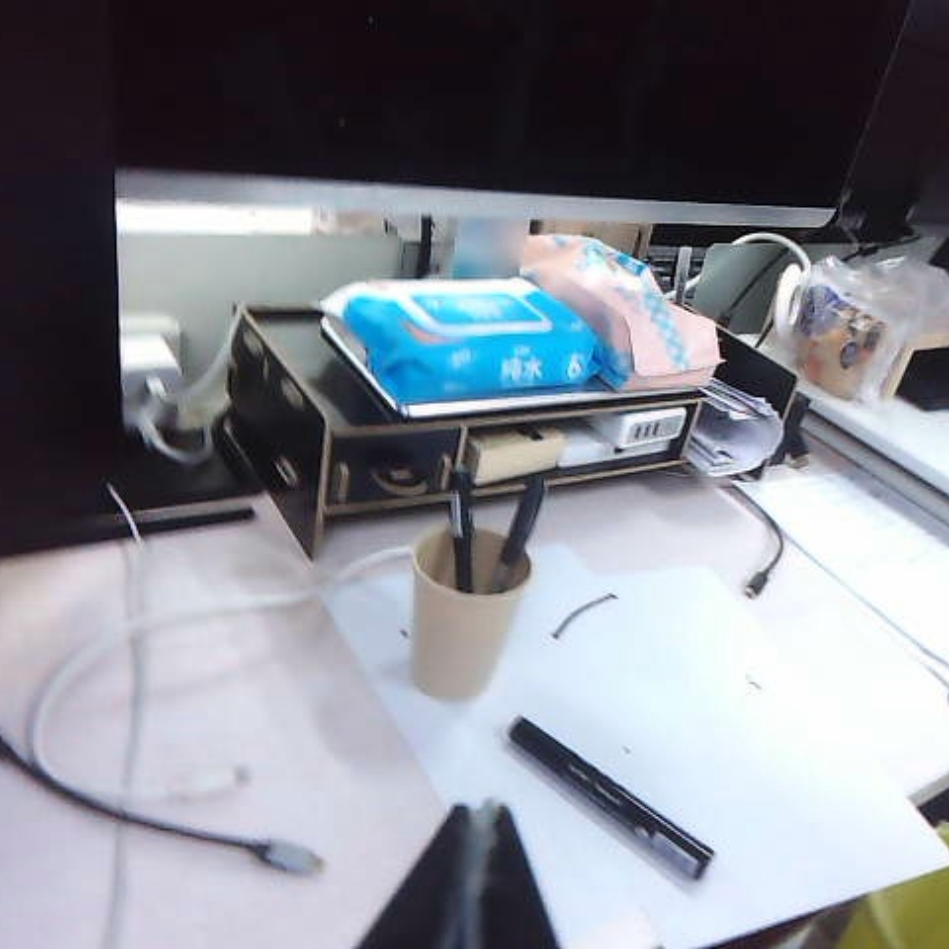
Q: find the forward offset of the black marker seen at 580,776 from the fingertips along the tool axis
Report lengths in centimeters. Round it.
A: 31 cm along the approach axis.
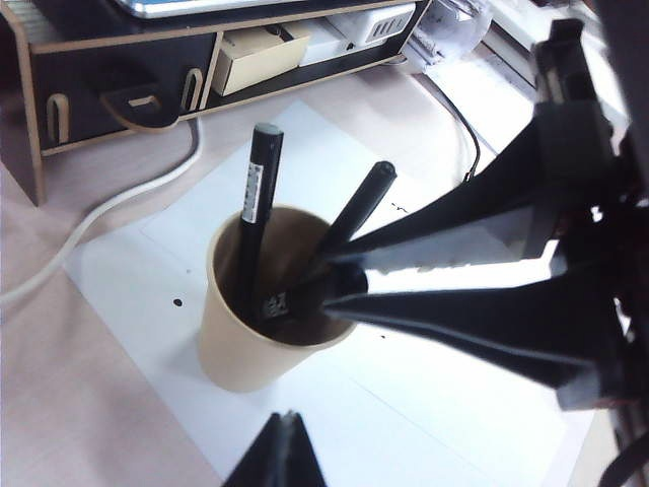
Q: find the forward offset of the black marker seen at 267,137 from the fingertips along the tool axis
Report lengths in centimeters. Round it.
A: 13 cm along the approach axis.
